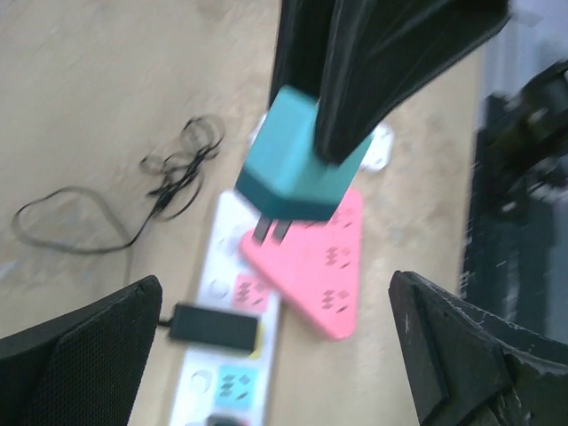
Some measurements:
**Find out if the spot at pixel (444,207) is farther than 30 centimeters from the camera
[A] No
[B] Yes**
B

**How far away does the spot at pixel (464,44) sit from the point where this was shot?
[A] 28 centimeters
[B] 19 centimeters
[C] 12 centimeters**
C

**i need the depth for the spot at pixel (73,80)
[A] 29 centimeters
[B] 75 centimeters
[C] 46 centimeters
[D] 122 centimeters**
C

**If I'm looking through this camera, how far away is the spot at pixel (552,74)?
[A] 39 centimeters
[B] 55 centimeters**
A

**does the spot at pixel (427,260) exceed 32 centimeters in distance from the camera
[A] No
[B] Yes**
B

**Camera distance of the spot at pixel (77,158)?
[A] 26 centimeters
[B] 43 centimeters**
B

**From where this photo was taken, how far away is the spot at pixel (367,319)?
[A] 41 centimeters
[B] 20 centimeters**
A

